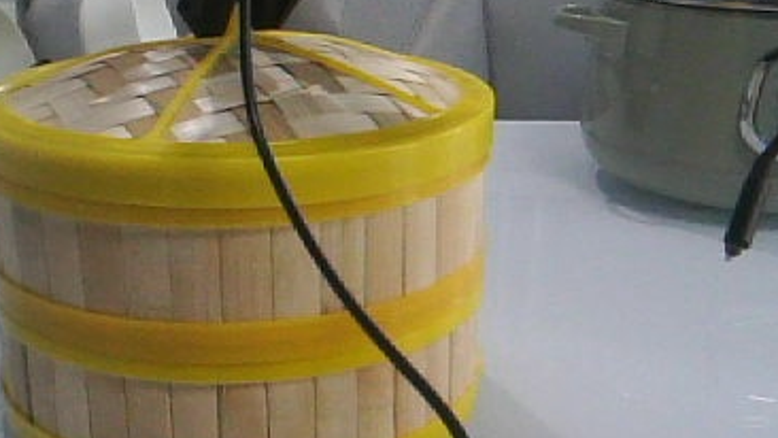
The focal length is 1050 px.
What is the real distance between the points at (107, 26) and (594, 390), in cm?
43.1
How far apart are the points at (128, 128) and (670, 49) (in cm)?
43.2
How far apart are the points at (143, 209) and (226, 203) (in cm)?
2.9
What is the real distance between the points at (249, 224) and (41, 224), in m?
0.080
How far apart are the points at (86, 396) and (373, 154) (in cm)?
14.2
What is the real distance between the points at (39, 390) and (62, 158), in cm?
10.2
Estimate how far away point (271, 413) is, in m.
0.387
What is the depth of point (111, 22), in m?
0.725
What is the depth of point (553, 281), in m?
0.613
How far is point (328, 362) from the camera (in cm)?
38.5
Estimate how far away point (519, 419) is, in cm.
47.0
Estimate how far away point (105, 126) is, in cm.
37.9
